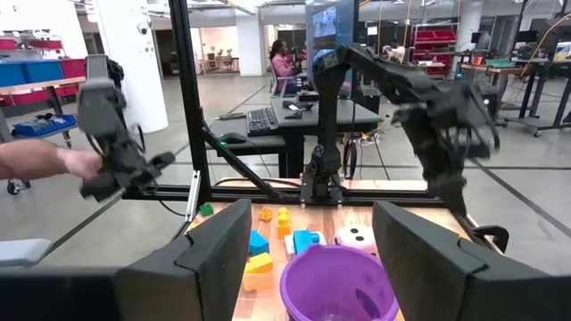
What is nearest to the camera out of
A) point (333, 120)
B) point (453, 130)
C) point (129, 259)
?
point (453, 130)

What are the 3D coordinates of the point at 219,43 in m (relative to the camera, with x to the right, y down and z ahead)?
(-1.278, -2.260, 5.527)

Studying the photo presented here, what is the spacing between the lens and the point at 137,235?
2.221 meters

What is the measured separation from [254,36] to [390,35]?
8.180 ft

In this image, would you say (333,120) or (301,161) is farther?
(301,161)

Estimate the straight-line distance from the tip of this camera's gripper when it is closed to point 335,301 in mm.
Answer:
455

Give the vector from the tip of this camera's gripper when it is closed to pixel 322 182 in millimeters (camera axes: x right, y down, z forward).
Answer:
(97, 43, 752)

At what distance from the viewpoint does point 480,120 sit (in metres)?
0.439

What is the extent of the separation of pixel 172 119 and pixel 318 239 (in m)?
4.917

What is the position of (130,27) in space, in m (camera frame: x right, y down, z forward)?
(-1.915, -1.659, 3.554)

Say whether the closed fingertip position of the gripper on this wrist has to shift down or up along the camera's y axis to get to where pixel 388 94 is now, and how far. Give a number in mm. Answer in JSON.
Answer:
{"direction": "up", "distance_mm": 146}

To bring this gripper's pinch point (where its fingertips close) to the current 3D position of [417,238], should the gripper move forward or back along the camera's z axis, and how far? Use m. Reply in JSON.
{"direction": "back", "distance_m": 0.034}

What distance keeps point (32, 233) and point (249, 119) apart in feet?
6.923

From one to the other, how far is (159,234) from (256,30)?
440.3cm

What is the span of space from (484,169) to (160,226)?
333.9 cm

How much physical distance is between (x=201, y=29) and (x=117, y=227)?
4.335 metres

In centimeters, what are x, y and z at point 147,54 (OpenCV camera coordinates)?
(-179.8, -138.9, 375.5)

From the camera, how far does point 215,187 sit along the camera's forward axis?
0.943 meters

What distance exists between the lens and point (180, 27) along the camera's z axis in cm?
72.8

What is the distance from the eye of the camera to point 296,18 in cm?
541.0

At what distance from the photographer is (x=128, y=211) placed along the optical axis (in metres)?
2.549

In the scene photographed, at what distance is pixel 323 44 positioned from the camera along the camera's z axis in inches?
50.57

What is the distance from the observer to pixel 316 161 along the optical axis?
2.703 feet

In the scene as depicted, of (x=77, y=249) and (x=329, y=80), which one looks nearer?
(x=329, y=80)

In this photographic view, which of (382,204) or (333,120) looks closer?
(382,204)

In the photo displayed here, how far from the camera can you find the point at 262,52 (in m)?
5.590

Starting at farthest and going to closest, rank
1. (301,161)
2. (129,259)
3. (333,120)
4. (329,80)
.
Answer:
1. (129,259)
2. (301,161)
3. (333,120)
4. (329,80)
